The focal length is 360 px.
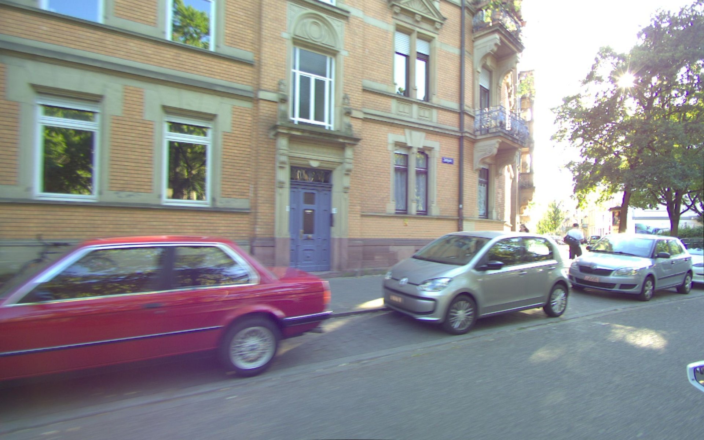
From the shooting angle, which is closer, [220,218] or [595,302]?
[595,302]

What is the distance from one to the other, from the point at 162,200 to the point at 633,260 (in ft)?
36.0

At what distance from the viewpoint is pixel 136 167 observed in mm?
7901

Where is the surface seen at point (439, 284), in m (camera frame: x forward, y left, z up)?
(5.51, -1.30, -0.91)

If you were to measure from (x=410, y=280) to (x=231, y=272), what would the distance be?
2732 millimetres

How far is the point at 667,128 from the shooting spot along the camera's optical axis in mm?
17153

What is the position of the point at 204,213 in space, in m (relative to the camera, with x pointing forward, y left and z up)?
(8.56, 3.56, 0.20)

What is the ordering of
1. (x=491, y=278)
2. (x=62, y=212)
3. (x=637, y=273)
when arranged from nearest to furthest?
(x=491, y=278)
(x=62, y=212)
(x=637, y=273)

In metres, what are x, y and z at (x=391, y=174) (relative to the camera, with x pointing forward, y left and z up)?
(11.39, -1.16, 1.46)

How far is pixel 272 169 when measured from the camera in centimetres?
927

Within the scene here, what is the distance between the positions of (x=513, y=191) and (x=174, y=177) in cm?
1913

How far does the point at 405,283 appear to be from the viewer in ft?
18.2

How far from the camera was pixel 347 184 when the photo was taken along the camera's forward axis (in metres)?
10.2

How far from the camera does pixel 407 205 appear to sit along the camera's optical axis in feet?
38.5

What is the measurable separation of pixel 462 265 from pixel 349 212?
5.35 metres

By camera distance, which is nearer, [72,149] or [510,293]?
[510,293]

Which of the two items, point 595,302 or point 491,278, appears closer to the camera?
point 491,278

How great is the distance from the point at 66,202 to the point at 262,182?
3.97 meters

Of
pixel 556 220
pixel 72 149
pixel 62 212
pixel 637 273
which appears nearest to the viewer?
pixel 62 212

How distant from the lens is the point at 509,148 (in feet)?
46.1

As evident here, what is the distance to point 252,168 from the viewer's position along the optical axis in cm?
914

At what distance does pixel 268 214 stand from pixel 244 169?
1219mm

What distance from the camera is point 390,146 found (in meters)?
11.3
